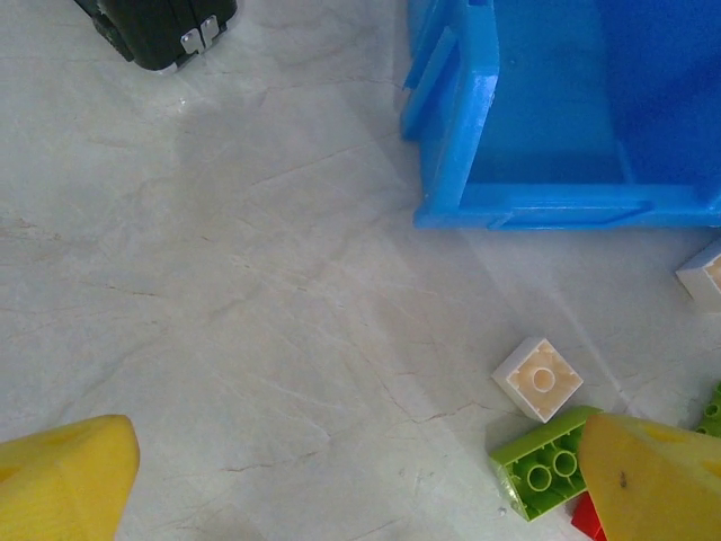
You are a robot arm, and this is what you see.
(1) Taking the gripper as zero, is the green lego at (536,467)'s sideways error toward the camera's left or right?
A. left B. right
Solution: B.
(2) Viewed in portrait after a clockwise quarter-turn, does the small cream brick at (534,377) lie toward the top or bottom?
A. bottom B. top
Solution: A.
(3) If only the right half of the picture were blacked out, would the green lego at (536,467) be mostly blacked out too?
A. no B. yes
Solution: B.
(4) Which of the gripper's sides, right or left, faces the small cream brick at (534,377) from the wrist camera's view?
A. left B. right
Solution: B.
